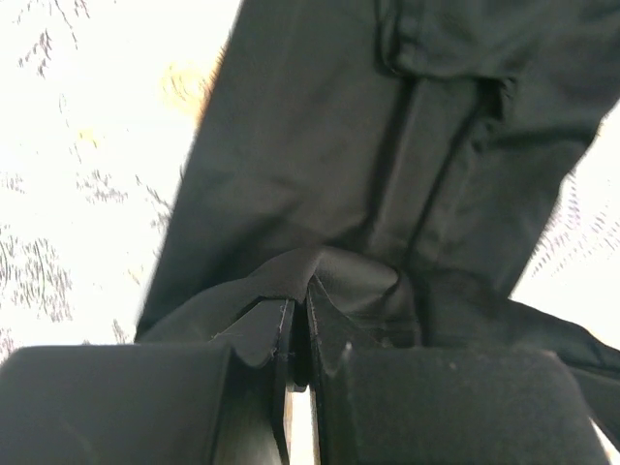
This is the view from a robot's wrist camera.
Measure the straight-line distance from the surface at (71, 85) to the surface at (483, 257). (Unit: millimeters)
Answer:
roughly 247 millimetres
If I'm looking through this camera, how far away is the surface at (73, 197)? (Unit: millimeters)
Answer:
roughly 170 millimetres
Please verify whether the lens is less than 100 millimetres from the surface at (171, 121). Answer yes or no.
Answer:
no
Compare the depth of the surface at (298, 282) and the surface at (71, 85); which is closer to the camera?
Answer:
the surface at (298, 282)
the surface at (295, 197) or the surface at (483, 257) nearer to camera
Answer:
the surface at (295, 197)
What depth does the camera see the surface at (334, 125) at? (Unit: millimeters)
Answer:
roughly 194 millimetres
